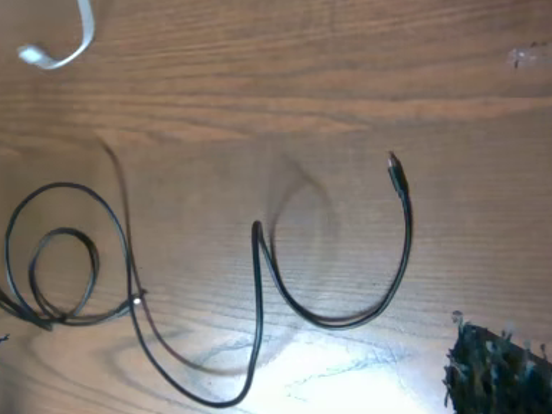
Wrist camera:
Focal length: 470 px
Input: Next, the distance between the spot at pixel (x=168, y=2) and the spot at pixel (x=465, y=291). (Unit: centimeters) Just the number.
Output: 36.7
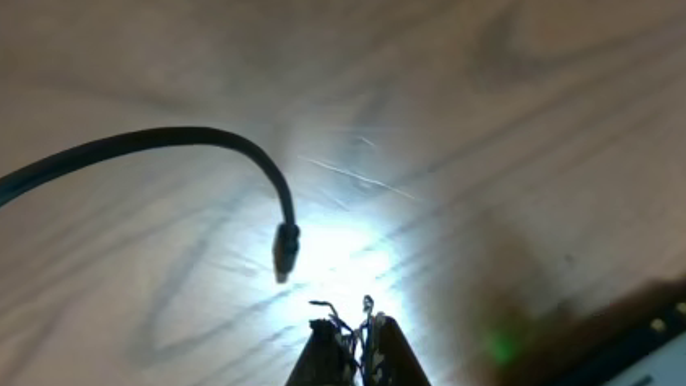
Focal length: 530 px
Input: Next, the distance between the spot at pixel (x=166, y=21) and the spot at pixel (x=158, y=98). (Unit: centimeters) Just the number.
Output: 3.5
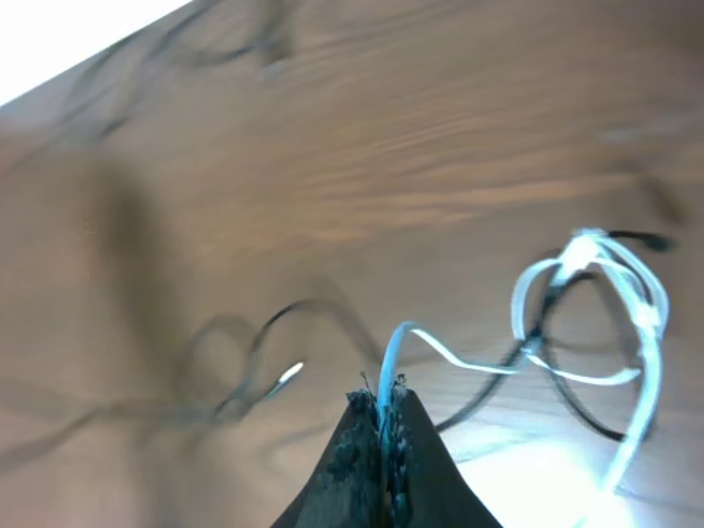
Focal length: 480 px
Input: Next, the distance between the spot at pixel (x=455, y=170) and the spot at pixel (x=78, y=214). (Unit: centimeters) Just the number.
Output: 58.4
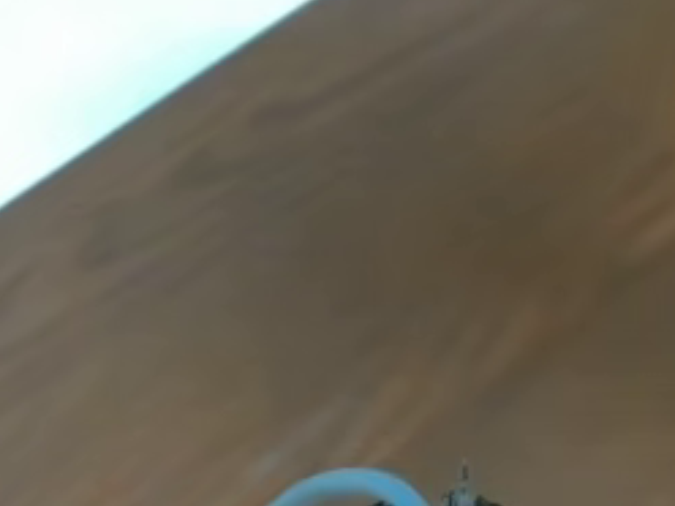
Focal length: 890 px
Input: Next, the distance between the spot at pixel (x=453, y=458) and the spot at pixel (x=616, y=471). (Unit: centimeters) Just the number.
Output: 9.6
